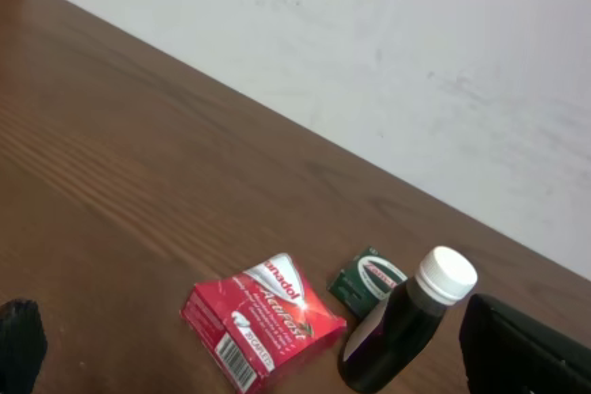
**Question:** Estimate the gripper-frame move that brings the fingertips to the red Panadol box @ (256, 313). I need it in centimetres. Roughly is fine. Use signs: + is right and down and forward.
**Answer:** (1, 13, 13)

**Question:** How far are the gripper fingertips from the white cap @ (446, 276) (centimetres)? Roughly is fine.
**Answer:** 20

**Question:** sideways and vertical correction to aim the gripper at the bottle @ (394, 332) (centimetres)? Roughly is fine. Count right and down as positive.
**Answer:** (10, 14)

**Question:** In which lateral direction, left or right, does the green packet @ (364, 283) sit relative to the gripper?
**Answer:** right

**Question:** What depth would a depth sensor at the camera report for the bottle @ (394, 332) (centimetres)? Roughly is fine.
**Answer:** 27

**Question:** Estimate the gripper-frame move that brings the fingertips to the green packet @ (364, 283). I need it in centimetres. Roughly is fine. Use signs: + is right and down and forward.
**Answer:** (10, 17, 21)

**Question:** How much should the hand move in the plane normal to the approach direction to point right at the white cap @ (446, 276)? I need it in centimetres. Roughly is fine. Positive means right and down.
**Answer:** (12, 10)

